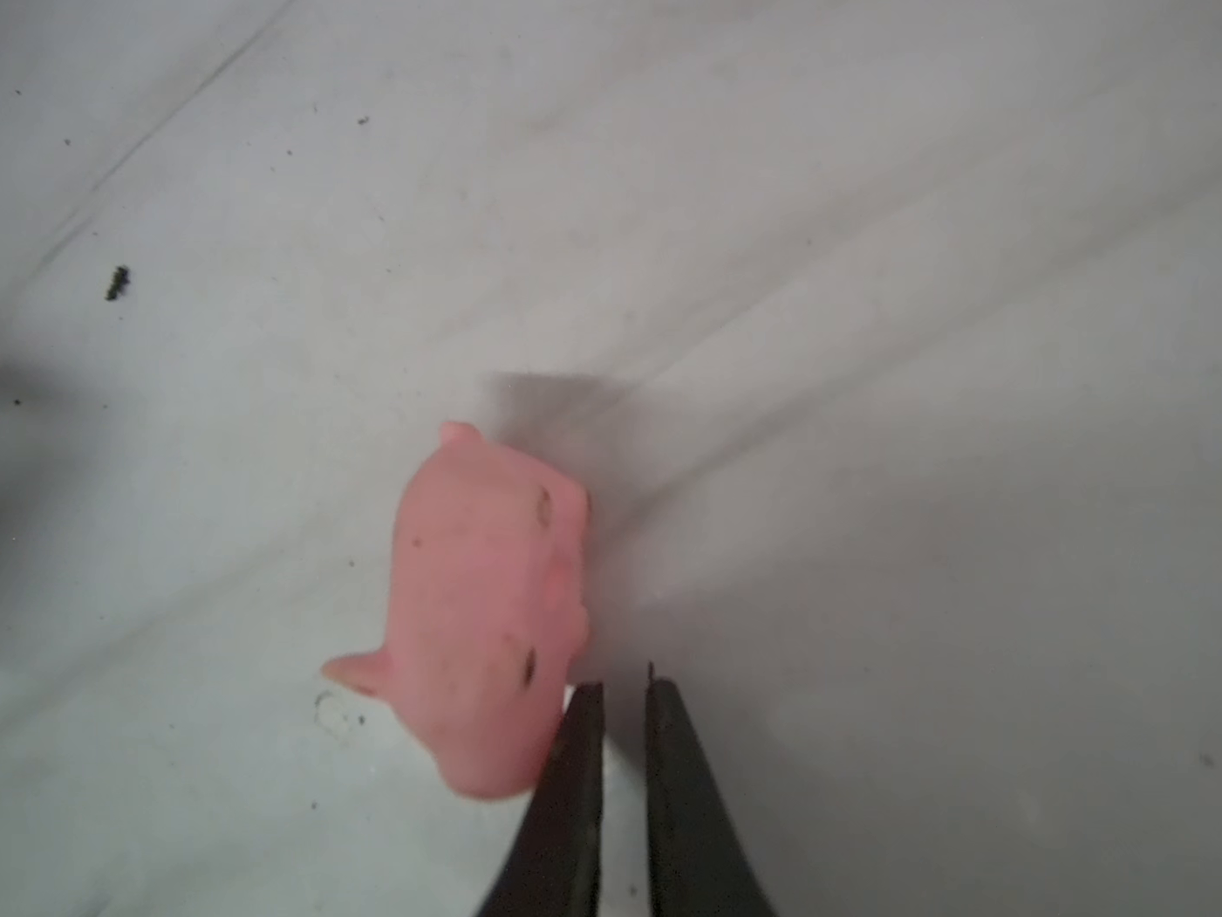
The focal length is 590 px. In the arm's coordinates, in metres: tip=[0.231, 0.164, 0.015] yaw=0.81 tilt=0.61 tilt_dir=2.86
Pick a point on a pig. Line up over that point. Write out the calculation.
Pig: pixel (494, 602)
Where the gripper would land: (623, 695)
Gap right in the image ≈ -0.010 m
Gap up in the image ≈ 0.021 m
Image right, in the arm's axes = (cos(yaw), sin(yaw)) = (cos(0.81), sin(0.81)) = (0.689, 0.724)
Image up, in the arm's axes = (-sin(yaw), cos(yaw)) = (-0.724, 0.689)
Move = gap right × image right + gap up × image up = -0.010 × (0.689, 0.724) + 0.021 × (-0.724, 0.689) = (-0.022, 0.007) m
Goal = tip + move = (0.231, 0.164) + (-0.022, 0.007) = (0.209, 0.171) m
Distance to move = √((-0.022)² + 0.007²) = 0.023 m
Already lined up (within 0.02 m)? 0.023 ≥ 0.02, so no
